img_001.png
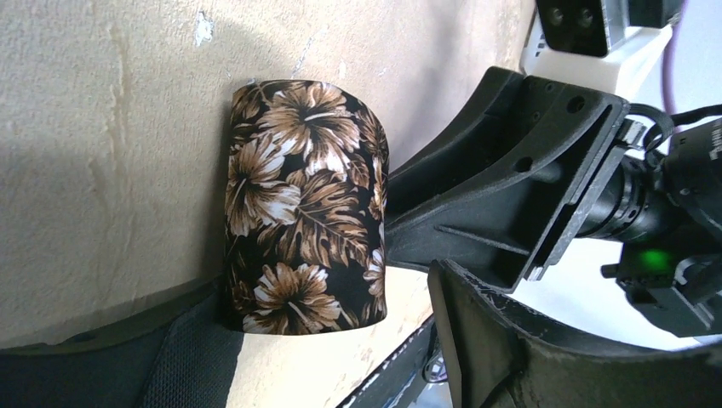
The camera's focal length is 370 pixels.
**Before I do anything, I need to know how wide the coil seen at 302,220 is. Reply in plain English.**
Best guess: 2.0 inches.

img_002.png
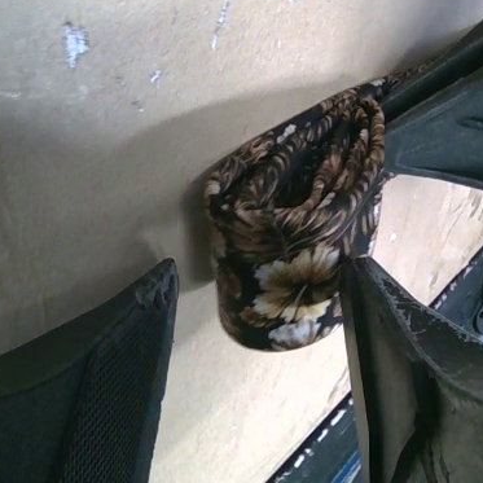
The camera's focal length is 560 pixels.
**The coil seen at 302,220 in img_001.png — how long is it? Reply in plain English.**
It's 3.0 inches long.

